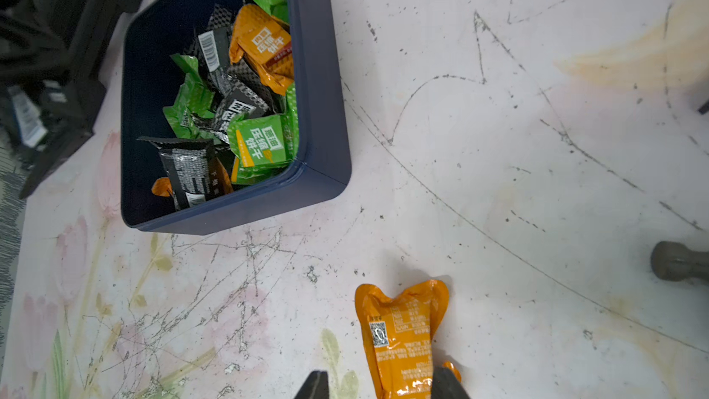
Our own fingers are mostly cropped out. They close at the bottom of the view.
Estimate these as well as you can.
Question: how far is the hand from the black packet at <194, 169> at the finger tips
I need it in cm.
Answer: 20

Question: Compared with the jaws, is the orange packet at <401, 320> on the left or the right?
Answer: right

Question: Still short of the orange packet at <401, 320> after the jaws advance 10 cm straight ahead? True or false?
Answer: False

